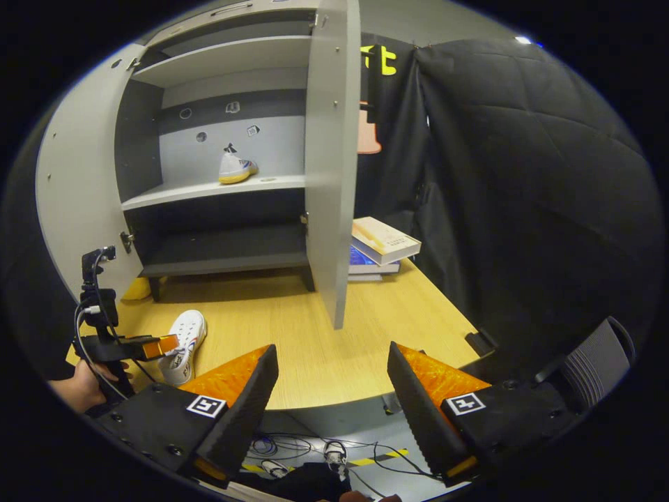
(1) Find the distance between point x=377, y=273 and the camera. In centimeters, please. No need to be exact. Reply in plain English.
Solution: Measured from the camera, point x=377, y=273 is 63 centimeters away.
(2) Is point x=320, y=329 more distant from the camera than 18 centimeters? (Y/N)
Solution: Y
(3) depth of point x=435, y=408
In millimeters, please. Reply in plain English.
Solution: Along the camera's viewing axis, point x=435, y=408 is 61 millimeters out.
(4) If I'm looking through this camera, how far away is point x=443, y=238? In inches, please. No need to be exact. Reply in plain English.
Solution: From where the picture was taken, point x=443, y=238 is about 38 inches away.
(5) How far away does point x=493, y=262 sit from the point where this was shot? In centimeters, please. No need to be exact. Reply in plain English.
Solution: Point x=493, y=262 appears at a camera distance of 72 centimeters.
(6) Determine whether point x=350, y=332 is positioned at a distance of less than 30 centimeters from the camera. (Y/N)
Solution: N
